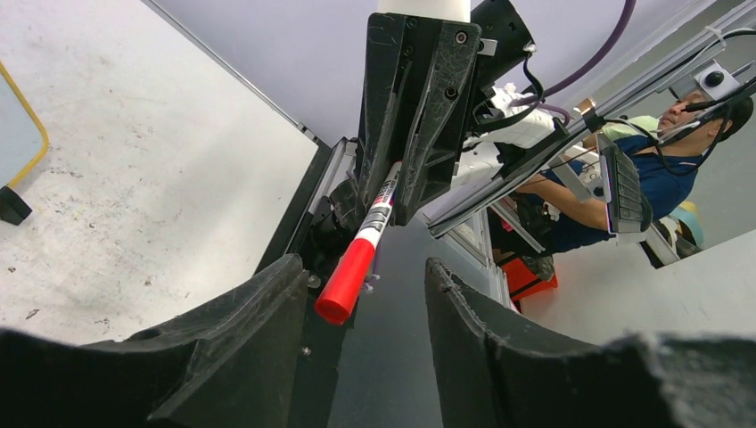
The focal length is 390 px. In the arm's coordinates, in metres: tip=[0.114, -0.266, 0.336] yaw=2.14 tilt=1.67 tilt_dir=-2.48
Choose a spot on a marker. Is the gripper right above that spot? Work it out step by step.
Marker: at (334, 305)
Where the gripper would land: (362, 262)
Offset right in the picture: about -0.012 m
Offset up in the picture: about -0.027 m
Picture right, in the arm's axes = (cos(yaw), sin(yaw)) = (cos(2.14), sin(2.14)) = (-0.539, 0.842)
Picture up, in the arm's axes = (-sin(yaw), cos(yaw)) = (-0.842, -0.539)
Move = offset right * picture right + offset up * picture up = -0.012 * (-0.539, 0.842) + (-0.027) * (-0.842, -0.539) = (0.029, 0.004) m
Goal = tip + move = (0.114, -0.266) + (0.029, 0.004) = (0.143, -0.262) m
Distance to move = sqrt(0.029^2 + 0.004^2) = 0.029 m
Lined up (within 0.02 m)? 0.029 >= 0.02, so no
